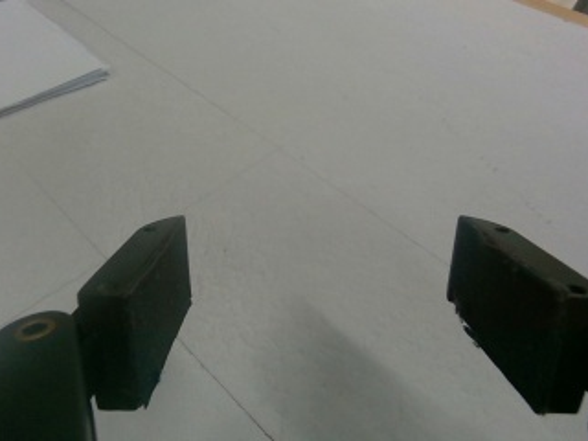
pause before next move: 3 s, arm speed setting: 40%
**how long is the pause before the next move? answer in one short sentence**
the pause is 3 s.

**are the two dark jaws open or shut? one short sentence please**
the jaws are open.

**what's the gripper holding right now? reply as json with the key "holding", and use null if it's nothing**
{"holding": null}

**Does the spot at (236, 372) appear deeper in the image than the pale table cover near (355, 138)?**
No

**Which one is less deep in the scene, the spot at (333, 146) or the spot at (304, 248)?**
spot at (304, 248)

**Which one is closer to the lens, the spot at (21, 180) or the spot at (160, 33), in this image?**
spot at (21, 180)

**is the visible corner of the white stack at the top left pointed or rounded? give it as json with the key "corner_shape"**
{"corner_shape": "pointed"}

